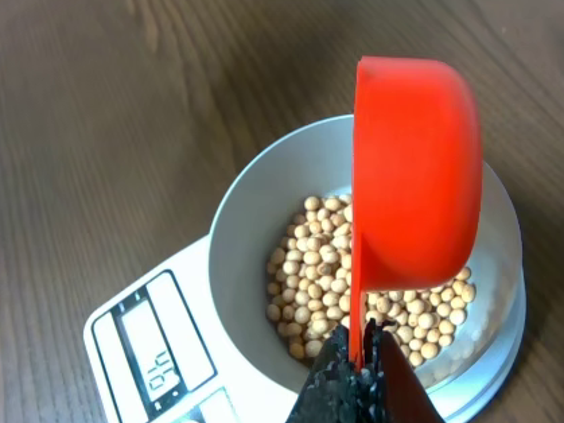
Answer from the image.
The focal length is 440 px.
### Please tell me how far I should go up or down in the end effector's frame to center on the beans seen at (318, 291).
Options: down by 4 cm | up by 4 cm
down by 4 cm

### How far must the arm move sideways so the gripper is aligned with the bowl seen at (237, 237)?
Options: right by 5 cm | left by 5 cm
left by 5 cm

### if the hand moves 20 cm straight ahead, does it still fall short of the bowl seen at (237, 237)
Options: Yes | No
No

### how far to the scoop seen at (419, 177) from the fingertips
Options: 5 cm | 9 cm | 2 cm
5 cm

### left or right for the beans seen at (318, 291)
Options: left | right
left

